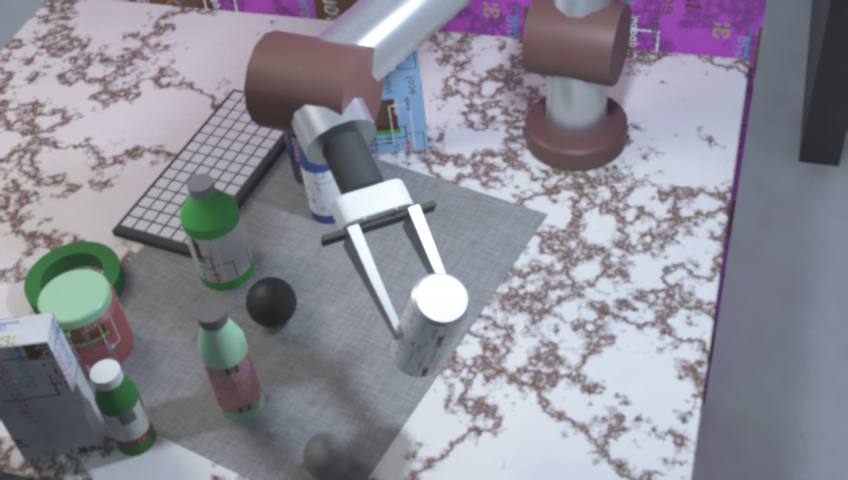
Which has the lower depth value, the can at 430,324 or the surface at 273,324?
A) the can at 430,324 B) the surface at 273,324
A

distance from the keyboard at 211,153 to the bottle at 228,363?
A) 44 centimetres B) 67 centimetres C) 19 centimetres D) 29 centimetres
A

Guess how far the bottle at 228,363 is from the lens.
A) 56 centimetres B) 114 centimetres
B

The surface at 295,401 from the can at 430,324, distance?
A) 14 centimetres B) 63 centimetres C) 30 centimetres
C

